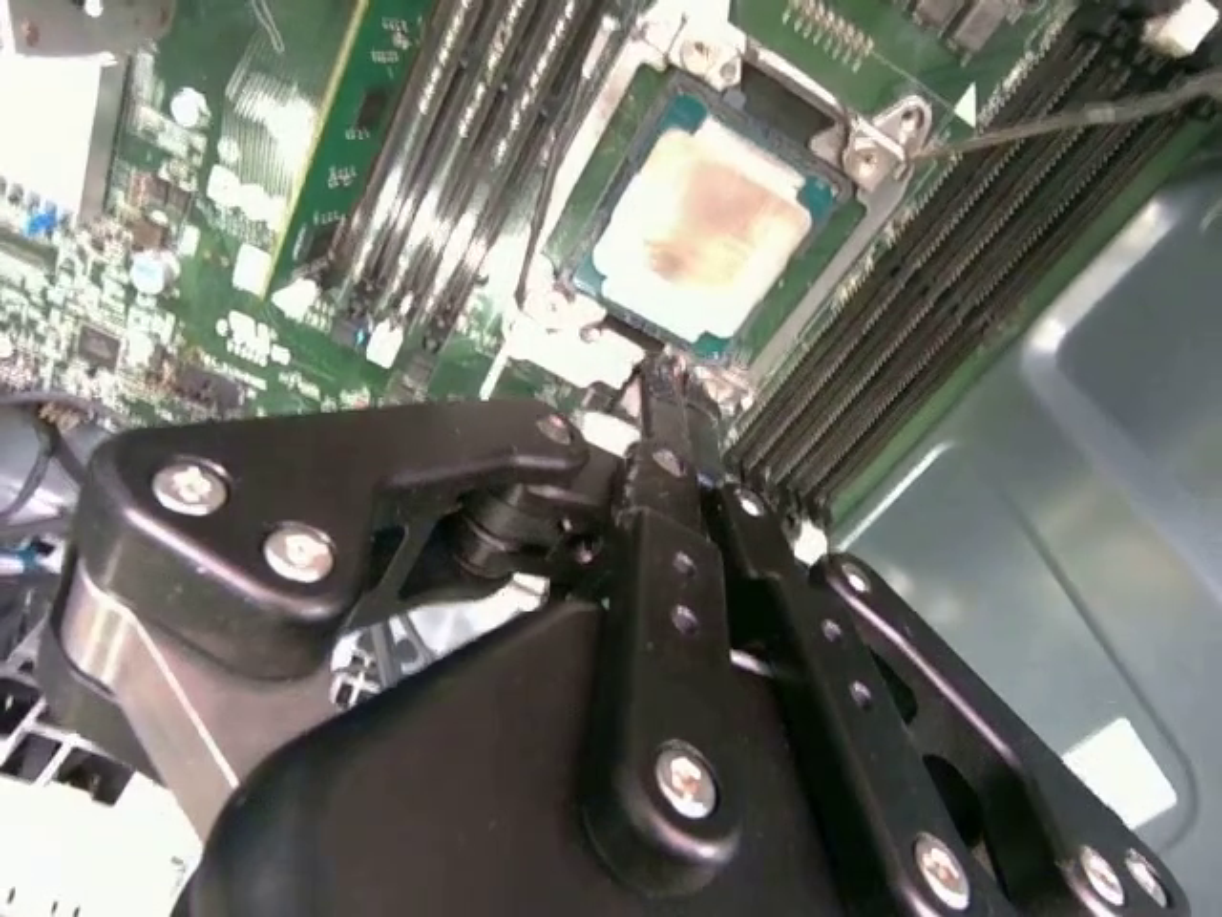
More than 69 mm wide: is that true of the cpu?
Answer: no
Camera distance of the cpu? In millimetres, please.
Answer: Depth: 181 mm.
